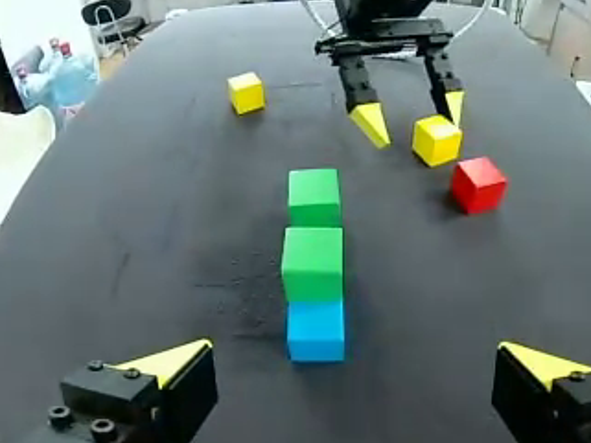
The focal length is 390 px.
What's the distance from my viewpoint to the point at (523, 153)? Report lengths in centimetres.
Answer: 32.6
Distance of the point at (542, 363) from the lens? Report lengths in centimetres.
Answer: 7.9
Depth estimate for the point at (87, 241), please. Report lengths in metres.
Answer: 0.299
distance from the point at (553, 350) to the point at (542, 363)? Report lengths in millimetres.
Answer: 164
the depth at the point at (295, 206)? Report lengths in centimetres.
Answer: 22.4
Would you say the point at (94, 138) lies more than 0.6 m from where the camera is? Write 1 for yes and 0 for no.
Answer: 0
